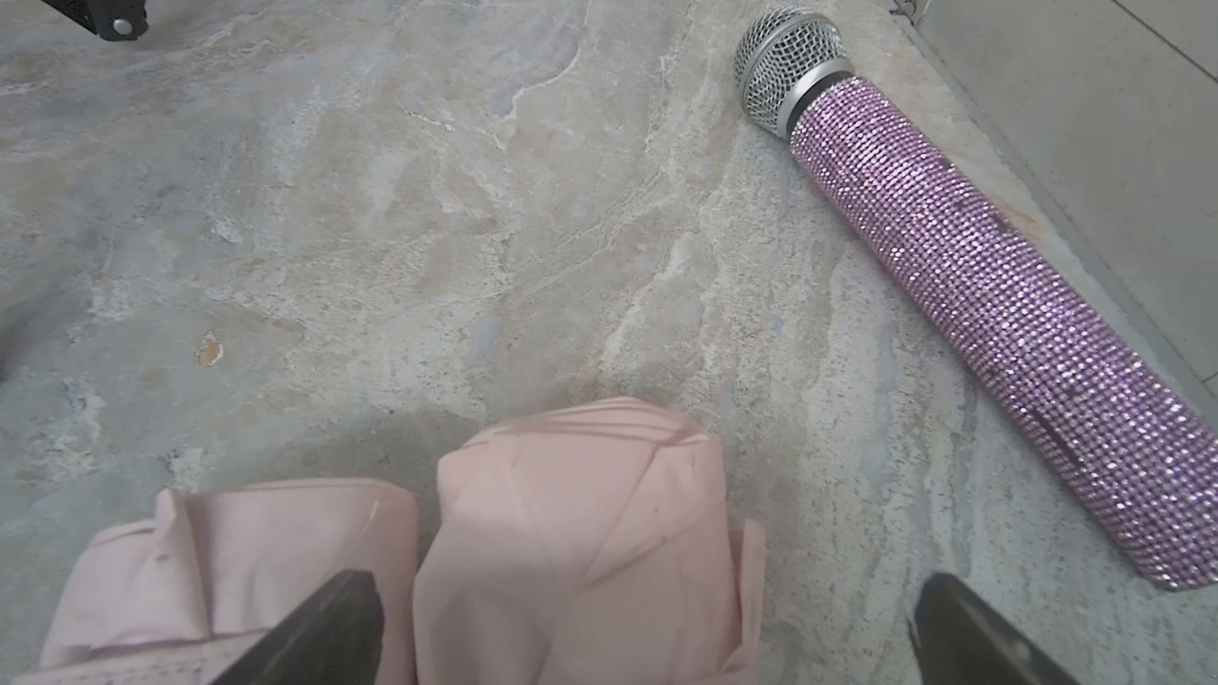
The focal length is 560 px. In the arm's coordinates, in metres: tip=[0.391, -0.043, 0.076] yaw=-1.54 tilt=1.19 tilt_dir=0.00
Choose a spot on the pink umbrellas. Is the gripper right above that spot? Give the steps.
Pink umbrellas: pixel (573, 551)
Spot straight below the gripper: (625, 663)
Gap right in the image ≈ -0.014 m
Gap up in the image ≈ 0.011 m
Image right, in the arm's axes = (cos(yaw), sin(yaw)) = (cos(-1.54), sin(-1.54)) = (0.031, -1.000)
Image up, in the arm's axes = (-sin(yaw), cos(yaw)) = (1.000, 0.031)
Move = gap right × image right + gap up × image up = -0.014 × (0.031, -1.000) + 0.011 × (1.000, 0.031) = (0.011, 0.014) m
Goal = tip + move = (0.391, -0.043) + (0.011, 0.014) = (0.402, -0.029) m
Distance to move = √(0.011² + 0.014²) = 0.018 m
Lined up (within 0.02 m)? 0.018 < 0.02, so yes
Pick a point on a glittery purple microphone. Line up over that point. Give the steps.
Glittery purple microphone: pixel (987, 303)
Spot straight below the gripper: (625, 663)
Gap right in the image ≈ 0.114 m
Gap up in the image ≈ 0.090 m
Image right, in the arm's axes = (cos(yaw), sin(yaw)) = (cos(-1.54), sin(-1.54)) = (0.031, -1.000)
Image up, in the arm's axes = (-sin(yaw), cos(yaw)) = (1.000, 0.031)
Move = gap right × image right + gap up × image up = 0.114 × (0.031, -1.000) + 0.090 × (1.000, 0.031) = (0.094, -0.111) m
Goal = tip + move = (0.391, -0.043) + (0.094, -0.111) = (0.485, -0.154) m
Distance to move = √(0.094² + (-0.111)²) = 0.145 m
Lined up before moving (within 0.02 m)? 0.145 ≥ 0.02, so no
